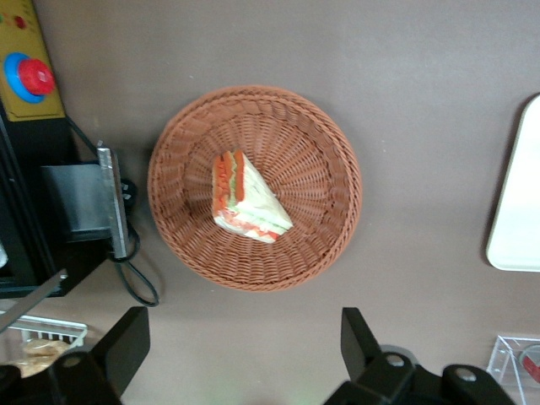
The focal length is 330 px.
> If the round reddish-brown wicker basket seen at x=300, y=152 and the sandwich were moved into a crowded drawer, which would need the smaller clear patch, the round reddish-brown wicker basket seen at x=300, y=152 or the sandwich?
the sandwich
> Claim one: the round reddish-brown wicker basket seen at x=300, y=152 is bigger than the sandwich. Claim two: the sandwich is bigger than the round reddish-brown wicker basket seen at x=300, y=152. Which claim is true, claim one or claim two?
claim one
